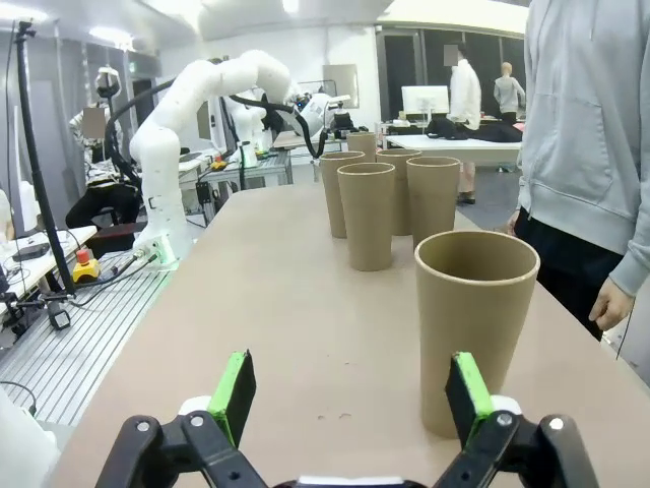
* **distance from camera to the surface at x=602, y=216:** 21.6 inches
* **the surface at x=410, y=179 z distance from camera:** 22.3 inches
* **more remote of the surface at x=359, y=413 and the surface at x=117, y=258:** the surface at x=117, y=258
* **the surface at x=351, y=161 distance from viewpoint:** 25.6 inches
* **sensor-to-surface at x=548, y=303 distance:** 17.4 inches
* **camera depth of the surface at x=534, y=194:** 27.2 inches
